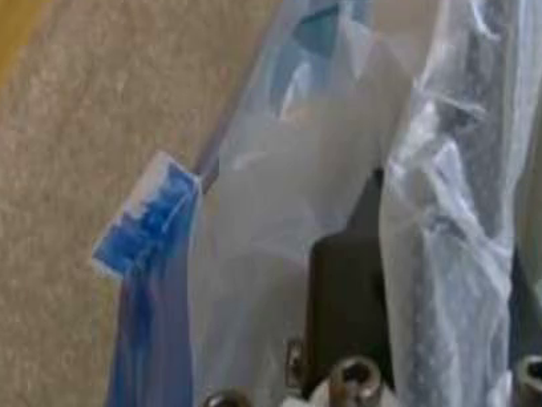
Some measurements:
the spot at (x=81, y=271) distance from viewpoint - 482 mm
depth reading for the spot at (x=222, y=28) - 563 mm
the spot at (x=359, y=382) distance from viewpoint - 97 mm
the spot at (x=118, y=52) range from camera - 540 mm
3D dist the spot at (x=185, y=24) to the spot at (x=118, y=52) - 57 mm
